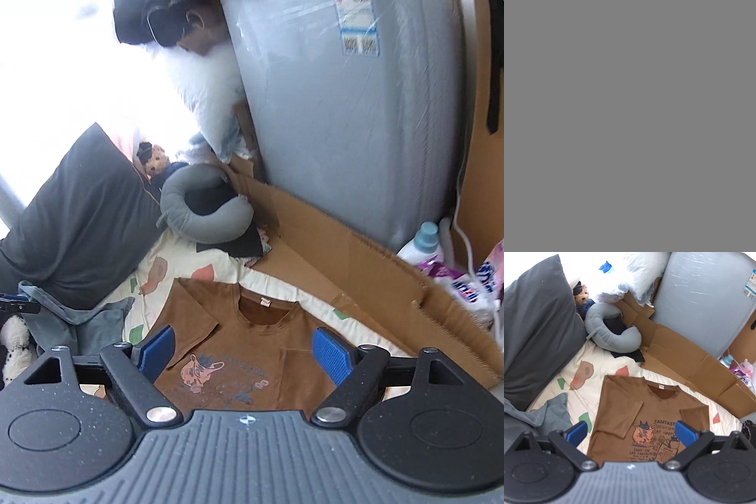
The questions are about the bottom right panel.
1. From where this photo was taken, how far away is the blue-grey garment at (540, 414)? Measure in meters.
0.394 meters.
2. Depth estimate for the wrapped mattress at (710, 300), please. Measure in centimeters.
46.2 centimeters.
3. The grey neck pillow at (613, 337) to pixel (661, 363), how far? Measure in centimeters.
34.0 centimeters.
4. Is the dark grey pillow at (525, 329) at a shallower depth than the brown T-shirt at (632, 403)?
Yes.
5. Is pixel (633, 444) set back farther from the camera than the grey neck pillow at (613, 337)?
No.
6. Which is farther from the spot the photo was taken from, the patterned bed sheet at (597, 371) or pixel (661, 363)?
Pixel (661, 363).
